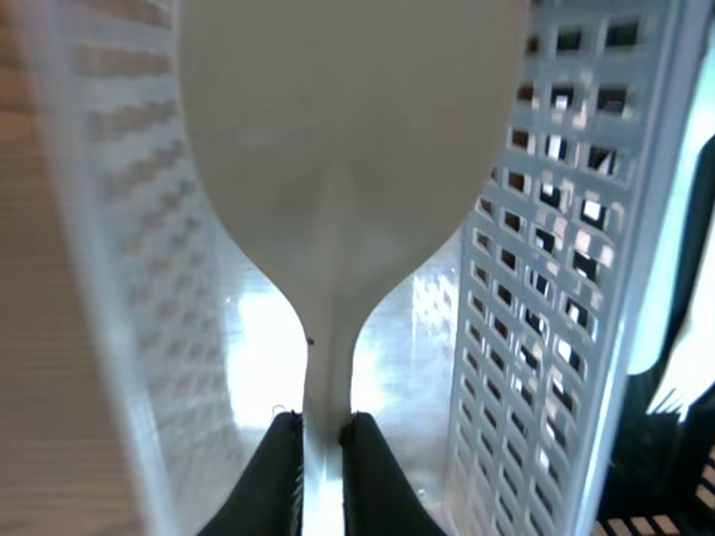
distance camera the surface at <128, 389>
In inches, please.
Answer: 8.2 inches
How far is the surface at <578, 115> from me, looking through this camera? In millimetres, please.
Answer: 124 millimetres
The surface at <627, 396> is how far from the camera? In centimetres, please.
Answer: 24.0 centimetres
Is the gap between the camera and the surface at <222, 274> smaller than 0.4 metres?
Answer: yes
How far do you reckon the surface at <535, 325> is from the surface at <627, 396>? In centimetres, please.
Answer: 12.2 centimetres
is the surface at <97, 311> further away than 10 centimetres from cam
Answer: yes
